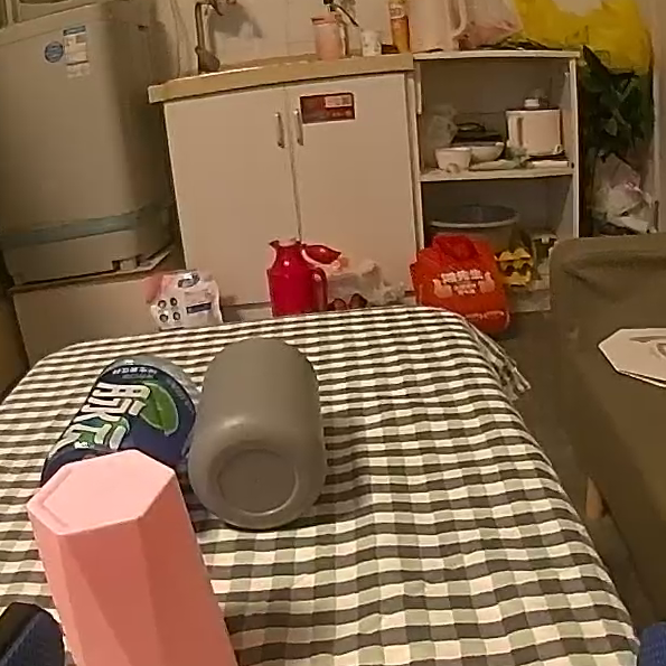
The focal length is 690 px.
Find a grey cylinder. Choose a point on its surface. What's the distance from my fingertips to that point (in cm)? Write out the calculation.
Where the fingertips would meet: pixel (360, 602), depth: about 12.9 cm
Grey cylinder: pixel (258, 435), depth: about 32.8 cm
Ahead = object depth - fingertip depth = 32.8 - 12.9 = 19.9 cm
Right of the fingertips: about -4.7 cm
Down from the fingertips: about -2.5 cm
Total distance = sqrt(ahead^2 + right^2 + down^2) = sqrt(19.9^2 + (-4.7)^2 + (-2.5)^2) = 20.6 cm
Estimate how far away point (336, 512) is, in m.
0.361
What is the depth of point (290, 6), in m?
2.023
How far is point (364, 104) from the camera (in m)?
1.807
